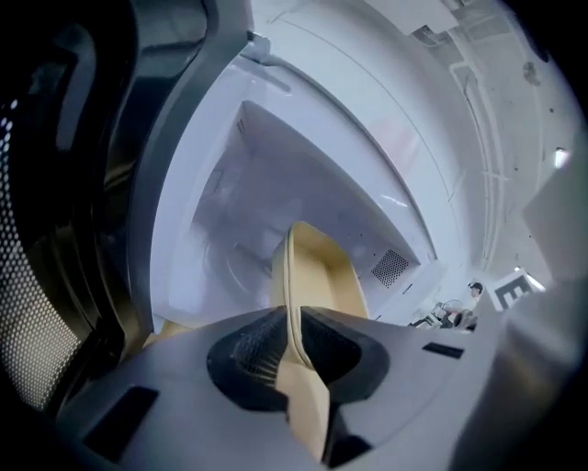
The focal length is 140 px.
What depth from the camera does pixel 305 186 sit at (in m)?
0.334

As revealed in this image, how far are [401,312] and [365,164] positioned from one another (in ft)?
0.849

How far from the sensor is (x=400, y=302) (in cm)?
20.3

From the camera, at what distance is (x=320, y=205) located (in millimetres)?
368

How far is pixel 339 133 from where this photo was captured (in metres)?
0.073

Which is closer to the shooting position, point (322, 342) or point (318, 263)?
point (322, 342)

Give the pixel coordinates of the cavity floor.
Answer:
(240, 267)

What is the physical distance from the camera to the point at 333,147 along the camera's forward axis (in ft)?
0.253

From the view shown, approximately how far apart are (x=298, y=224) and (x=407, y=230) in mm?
128

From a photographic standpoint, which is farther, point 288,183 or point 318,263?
point 288,183

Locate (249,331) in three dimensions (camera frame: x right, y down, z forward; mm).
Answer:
(-24, 51, 63)

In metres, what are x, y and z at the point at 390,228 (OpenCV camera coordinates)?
(0.107, -0.009, 0.138)

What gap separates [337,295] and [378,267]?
4.91 inches

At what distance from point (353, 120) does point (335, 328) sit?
12.8 cm

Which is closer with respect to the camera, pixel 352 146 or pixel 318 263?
pixel 352 146

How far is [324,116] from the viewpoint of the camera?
0.067 meters

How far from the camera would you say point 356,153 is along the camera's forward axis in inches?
3.21

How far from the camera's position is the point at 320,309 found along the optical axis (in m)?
0.098
